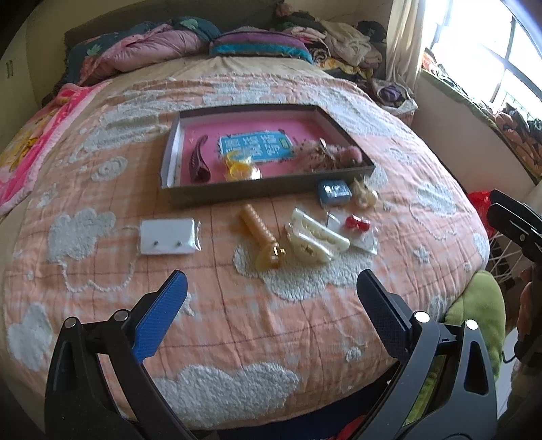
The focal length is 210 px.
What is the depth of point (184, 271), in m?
0.200
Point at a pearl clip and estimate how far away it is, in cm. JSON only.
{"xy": [364, 193], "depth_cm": 27.5}
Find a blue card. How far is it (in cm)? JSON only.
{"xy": [254, 146], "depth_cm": 33.6}
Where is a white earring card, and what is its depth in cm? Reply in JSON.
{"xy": [168, 236], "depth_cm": 20.8}
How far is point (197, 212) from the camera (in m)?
0.245
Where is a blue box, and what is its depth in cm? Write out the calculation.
Position in the image: (334, 191)
Opposite edges: (333, 179), (336, 206)
Span in pixels = √((336 - 333)² + (206 - 179)²) = 27 px
True span ≈ 3.6 cm
Depth = focal length · true span / span in pixels = 210 · 3.6 / 27 = 28.0 cm
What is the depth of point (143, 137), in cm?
33.9
